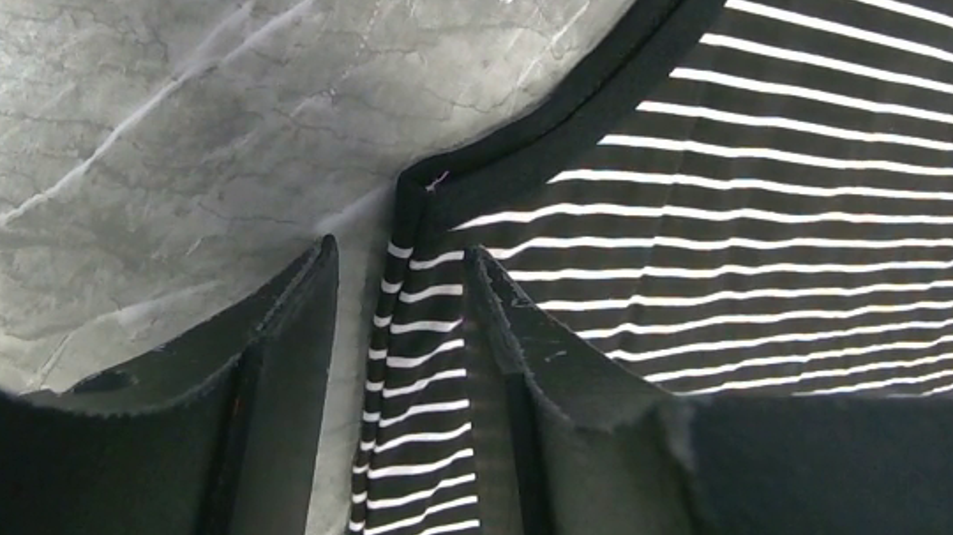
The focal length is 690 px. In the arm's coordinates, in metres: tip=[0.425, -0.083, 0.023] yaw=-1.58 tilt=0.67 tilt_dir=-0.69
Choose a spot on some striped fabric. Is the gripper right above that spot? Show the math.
Striped fabric: at (779, 226)
Spot straight below the gripper: (385, 245)
Offset right in the picture ≈ 0.133 m
Offset up in the picture ≈ -0.023 m (measured parallel to the ground, though from here the point appears above the landing spot)
Picture right, in the arm's axes = (cos(yaw), sin(yaw)) = (cos(-1.58), sin(-1.58)) = (-0.009, -1.000)
Picture up, in the arm's axes = (-sin(yaw), cos(yaw)) = (1.000, -0.009)
Move = offset right * picture right + offset up * picture up = 0.133 * (-0.009, -1.000) + (-0.023) * (1.000, -0.009) = (-0.024, -0.133) m
Target = tip + move = (0.425, -0.083) + (-0.024, -0.133) = (0.401, -0.216) m
Distance to move = sqrt((-0.024)^2 + (-0.133)^2) = 0.135 m
Lined up (within 0.02 m)? 0.135 >= 0.02, so no
